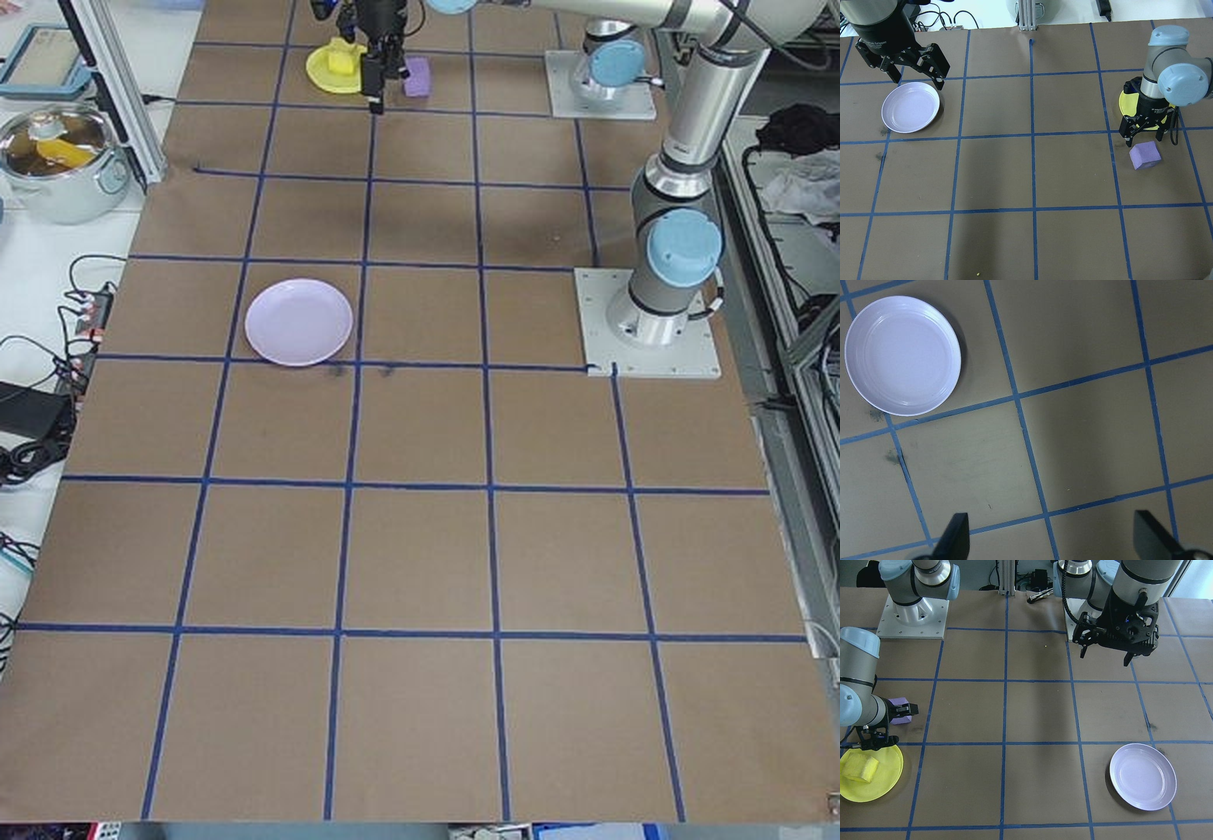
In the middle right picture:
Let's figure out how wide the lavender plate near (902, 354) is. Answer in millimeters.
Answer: 197 millimeters
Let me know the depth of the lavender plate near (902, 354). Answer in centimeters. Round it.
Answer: 48 centimeters
